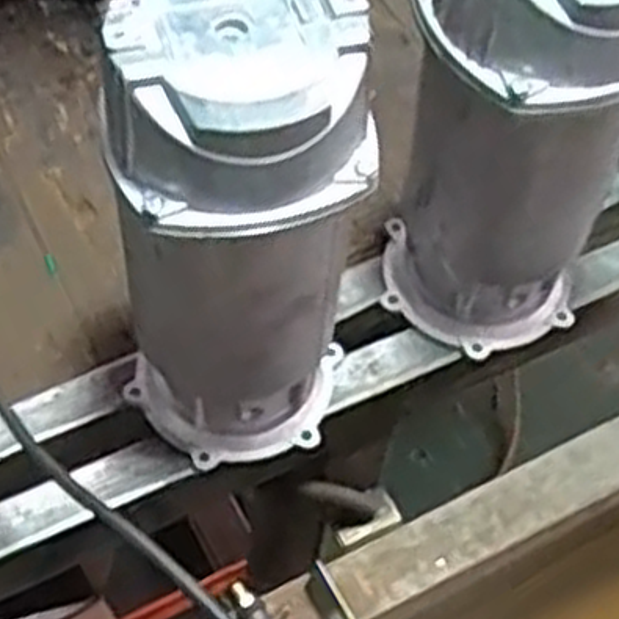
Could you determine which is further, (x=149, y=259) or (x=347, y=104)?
(x=149, y=259)

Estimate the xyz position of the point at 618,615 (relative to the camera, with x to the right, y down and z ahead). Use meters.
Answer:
(0.228, 0.227, 0.856)

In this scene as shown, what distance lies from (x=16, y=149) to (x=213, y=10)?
39.1 centimetres

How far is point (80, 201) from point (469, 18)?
36.0cm

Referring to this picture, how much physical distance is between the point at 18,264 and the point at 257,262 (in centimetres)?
30.6

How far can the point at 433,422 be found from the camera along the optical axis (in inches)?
66.57

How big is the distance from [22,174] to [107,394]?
0.211 meters

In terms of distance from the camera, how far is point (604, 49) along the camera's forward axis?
58.0 cm

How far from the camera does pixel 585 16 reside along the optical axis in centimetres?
54.9

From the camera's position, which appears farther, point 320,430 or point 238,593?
point 320,430

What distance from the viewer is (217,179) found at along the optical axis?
20.20 inches

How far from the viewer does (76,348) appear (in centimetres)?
76.2

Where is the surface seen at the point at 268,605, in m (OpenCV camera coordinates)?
(-0.023, 0.167, 0.636)

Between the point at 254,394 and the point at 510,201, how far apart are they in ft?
0.598

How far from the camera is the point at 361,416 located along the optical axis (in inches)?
29.98

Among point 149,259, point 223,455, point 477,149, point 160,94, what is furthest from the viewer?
point 223,455

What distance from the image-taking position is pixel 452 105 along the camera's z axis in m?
0.635

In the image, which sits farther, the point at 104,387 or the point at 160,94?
the point at 104,387

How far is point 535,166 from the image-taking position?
2.034 ft

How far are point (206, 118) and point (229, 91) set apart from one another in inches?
0.75

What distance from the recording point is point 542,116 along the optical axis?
0.581 metres

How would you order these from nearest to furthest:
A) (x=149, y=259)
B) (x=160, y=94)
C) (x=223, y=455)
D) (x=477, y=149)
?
(x=160, y=94) < (x=149, y=259) < (x=477, y=149) < (x=223, y=455)

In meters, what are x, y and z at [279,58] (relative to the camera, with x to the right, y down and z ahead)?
(-0.013, -0.112, 0.502)
